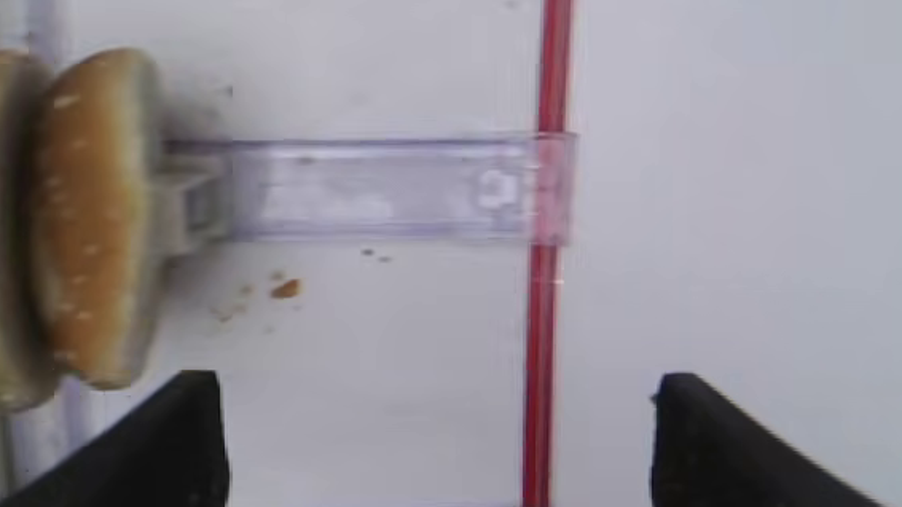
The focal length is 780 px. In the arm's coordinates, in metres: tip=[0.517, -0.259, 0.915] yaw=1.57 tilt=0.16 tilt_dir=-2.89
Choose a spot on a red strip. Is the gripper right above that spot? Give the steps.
Red strip: pixel (549, 260)
Going straight down, the gripper lands at: (454, 217)
Offset right in the image ≈ 0.033 m
Offset up in the image ≈ -0.015 m
Image right, in the arm's axes = (cos(yaw), sin(yaw)) = (cos(1.57), sin(1.57)) = (0.001, 1.000)
Image up, in the arm's axes = (-sin(yaw), cos(yaw)) = (-1.000, 0.001)
Move = offset right × image right + offset up × image up = 0.033 × (0.001, 1.000) + (-0.015) × (-1.000, 0.001) = (0.015, 0.033) m
New position = tip + move = (0.517, -0.259) + (0.015, 0.033) = (0.532, -0.226) m
Length of the move = √(0.015² + 0.033²) = 0.036 m
Lined up (within 0.02 m)? 0.036 ≥ 0.02, so no
